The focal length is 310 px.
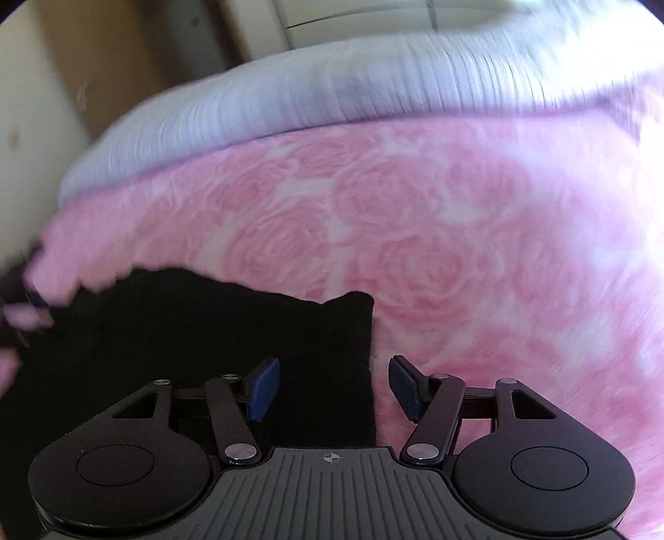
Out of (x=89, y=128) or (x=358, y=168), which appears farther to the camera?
(x=89, y=128)

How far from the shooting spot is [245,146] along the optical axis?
53.5 cm

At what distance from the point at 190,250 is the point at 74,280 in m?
0.310

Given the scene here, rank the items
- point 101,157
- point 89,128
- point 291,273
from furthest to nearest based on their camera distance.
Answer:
point 89,128 → point 101,157 → point 291,273

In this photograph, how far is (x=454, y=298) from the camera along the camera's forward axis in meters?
0.227

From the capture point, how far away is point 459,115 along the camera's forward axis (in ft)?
1.285

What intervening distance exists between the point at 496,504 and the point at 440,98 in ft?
1.605

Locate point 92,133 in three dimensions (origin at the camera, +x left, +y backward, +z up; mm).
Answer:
(1405, -1285, 905)

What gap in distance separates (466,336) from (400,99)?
1.245 feet

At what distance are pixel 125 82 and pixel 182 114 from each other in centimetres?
145.6

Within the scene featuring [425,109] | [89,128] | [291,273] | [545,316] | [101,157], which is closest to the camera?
[545,316]

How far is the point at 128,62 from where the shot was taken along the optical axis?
4.045 feet

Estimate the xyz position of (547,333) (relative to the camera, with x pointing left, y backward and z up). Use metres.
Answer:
(-0.158, -0.182, -0.034)

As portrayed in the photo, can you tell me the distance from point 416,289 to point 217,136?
1.644ft

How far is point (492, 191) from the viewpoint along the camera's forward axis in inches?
11.50

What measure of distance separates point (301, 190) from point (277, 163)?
10.8 cm

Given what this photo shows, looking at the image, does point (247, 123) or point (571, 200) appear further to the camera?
point (247, 123)

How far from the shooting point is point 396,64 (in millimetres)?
402

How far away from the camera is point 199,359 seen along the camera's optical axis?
0.689 ft

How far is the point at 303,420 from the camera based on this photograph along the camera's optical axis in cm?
16.6

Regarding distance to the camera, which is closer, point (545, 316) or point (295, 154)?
point (545, 316)

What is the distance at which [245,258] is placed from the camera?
0.328m

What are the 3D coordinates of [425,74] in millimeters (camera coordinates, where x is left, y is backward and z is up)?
(-148, -378, 322)
